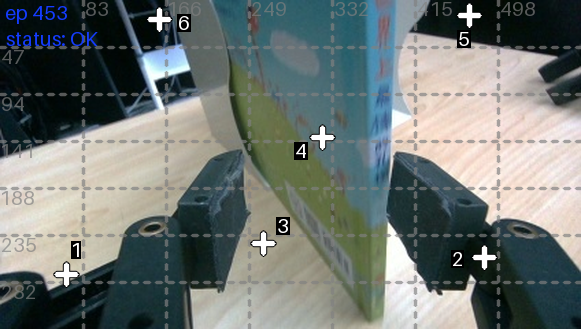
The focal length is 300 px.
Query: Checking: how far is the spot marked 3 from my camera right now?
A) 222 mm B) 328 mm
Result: A) 222 mm
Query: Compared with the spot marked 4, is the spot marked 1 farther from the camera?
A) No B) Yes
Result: B) Yes
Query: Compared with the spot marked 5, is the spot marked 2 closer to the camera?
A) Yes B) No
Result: A) Yes
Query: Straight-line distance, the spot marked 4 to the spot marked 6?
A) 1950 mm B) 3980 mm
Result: A) 1950 mm
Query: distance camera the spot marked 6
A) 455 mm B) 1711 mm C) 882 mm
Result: B) 1711 mm
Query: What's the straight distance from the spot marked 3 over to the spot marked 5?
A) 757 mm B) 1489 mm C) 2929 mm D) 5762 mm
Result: B) 1489 mm
